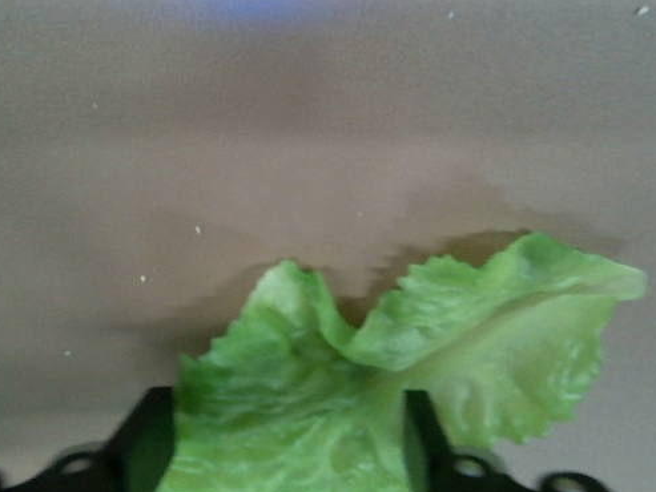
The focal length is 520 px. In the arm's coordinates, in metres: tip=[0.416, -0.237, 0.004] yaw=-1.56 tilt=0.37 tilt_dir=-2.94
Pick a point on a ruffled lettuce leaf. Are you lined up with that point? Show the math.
Ruffled lettuce leaf: pixel (389, 394)
Where the gripper would land: (292, 411)
Offset right in the picture ~ 0.027 m
Offset up in the picture ~ 0.019 m
Picture right, in the arm's axes = (cos(yaw), sin(yaw)) = (cos(-1.56), sin(-1.56)) = (0.011, -1.000)
Picture up, in the arm's axes = (-sin(yaw), cos(yaw)) = (1.000, 0.011)
Move = offset right * picture right + offset up * picture up = 0.027 * (0.011, -1.000) + 0.019 * (1.000, 0.011) = (0.019, -0.027) m
New position = tip + move = (0.416, -0.237) + (0.019, -0.027) = (0.435, -0.264) m
Length of the move = sqrt(0.019**2 + (-0.027)**2) = 0.033 m
Lined up (within 0.02 m)? 0.033 >= 0.02, so no
